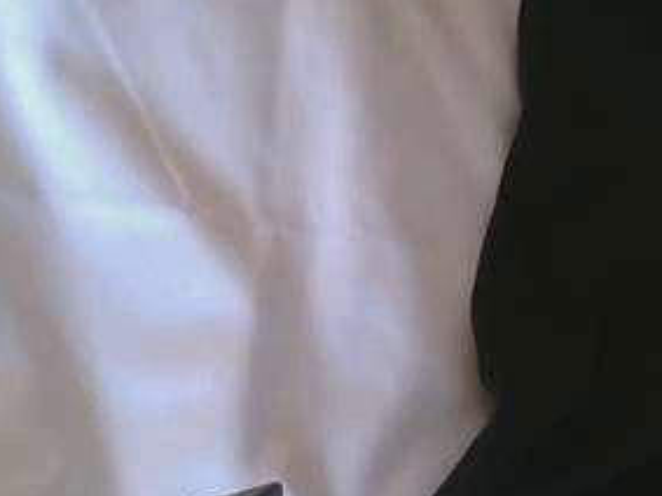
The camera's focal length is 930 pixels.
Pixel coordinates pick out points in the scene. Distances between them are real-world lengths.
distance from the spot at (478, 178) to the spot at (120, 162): 12 cm.
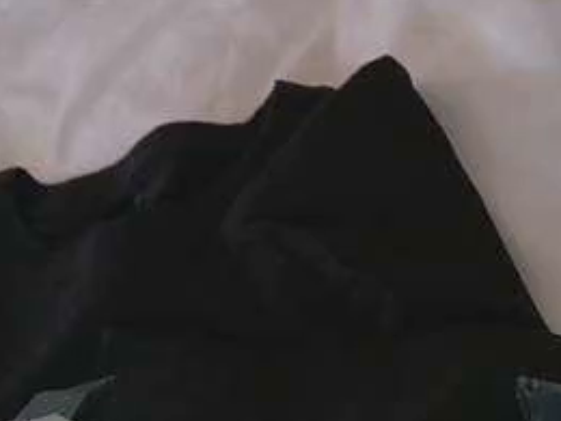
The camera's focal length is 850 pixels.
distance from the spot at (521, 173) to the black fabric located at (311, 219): 8 cm.
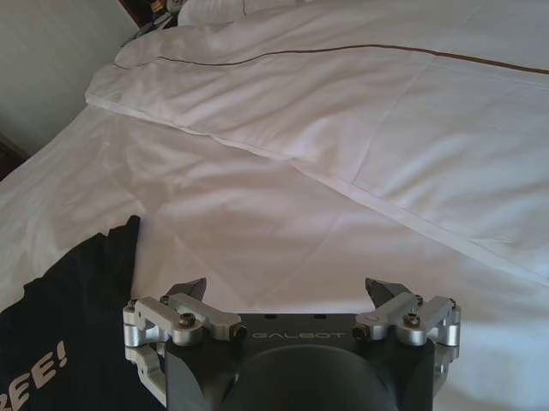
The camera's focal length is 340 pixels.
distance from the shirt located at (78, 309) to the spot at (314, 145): 46 cm.
